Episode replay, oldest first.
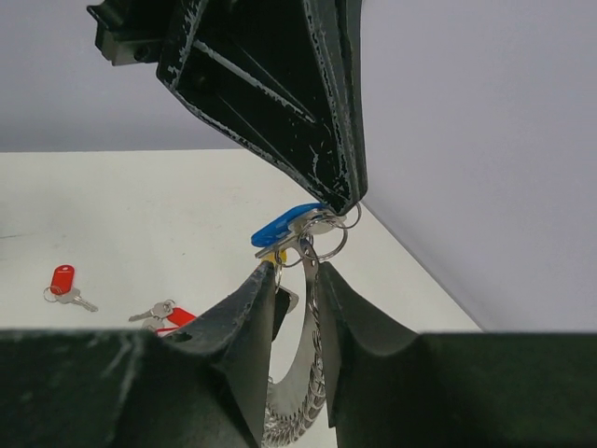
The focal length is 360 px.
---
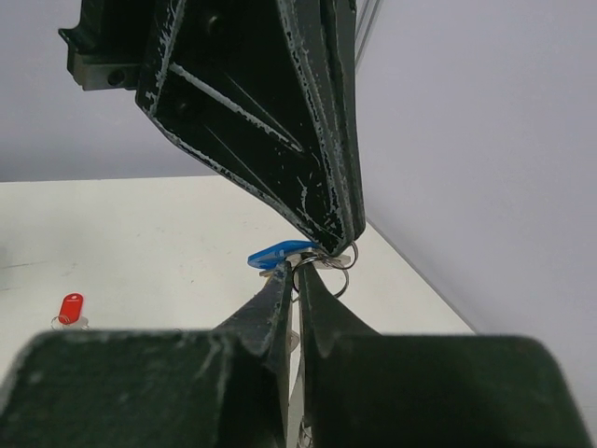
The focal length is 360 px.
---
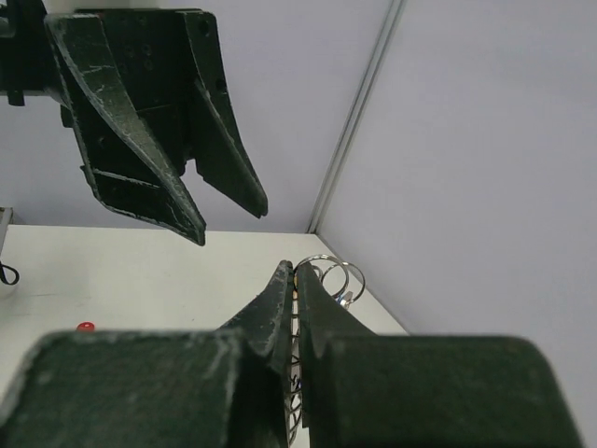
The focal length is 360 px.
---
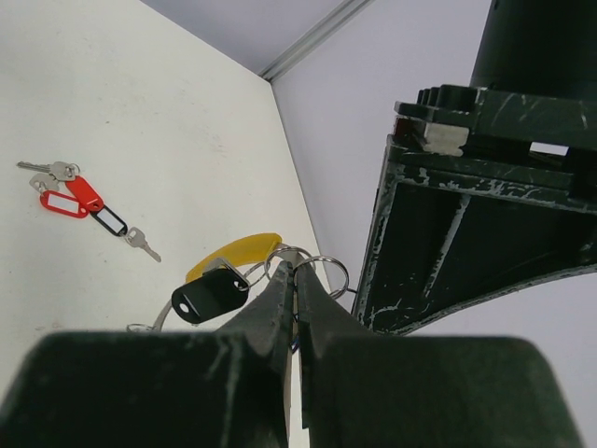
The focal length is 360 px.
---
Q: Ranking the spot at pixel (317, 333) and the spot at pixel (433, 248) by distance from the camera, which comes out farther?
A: The farther one is the spot at pixel (433, 248).
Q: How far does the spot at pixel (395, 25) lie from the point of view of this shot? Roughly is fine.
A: Depth: 0.75 meters.
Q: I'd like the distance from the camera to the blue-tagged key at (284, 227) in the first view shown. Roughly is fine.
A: Estimated at 0.15 meters.
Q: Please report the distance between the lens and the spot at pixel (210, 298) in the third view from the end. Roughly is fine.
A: Its depth is about 0.53 meters.
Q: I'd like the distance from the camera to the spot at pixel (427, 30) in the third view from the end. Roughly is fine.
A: 0.68 meters or so.
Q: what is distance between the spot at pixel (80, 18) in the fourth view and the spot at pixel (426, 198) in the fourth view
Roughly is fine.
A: roughly 0.60 meters
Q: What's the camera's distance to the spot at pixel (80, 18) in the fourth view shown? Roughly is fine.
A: Around 0.50 meters.
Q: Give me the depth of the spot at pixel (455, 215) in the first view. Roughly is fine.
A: About 0.68 meters from the camera.
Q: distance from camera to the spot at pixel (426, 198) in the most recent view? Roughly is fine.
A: Maybe 0.11 meters.
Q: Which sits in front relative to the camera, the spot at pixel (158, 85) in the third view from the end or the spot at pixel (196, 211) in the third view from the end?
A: Going with the spot at pixel (158, 85) in the third view from the end.
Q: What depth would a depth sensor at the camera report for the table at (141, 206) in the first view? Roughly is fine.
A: It's 0.60 meters away.
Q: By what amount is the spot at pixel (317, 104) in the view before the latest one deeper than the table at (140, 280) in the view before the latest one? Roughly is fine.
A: 0.26 meters more distance.
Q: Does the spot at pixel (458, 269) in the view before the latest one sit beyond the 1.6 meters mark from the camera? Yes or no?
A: No
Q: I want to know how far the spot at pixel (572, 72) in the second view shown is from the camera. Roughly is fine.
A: Close to 0.51 meters.
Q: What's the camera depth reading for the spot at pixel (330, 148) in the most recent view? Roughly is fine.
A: Looks like 0.81 meters.
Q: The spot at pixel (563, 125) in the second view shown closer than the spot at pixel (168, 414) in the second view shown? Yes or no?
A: No
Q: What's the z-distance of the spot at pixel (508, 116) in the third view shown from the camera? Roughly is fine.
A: 0.63 meters.
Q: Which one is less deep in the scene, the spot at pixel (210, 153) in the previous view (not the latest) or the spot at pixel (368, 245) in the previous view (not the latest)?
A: Looks like the spot at pixel (210, 153) in the previous view (not the latest).
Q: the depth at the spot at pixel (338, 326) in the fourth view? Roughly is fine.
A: Roughly 0.08 meters.
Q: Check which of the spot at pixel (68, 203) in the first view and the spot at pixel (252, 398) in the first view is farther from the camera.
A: The farther one is the spot at pixel (68, 203) in the first view.
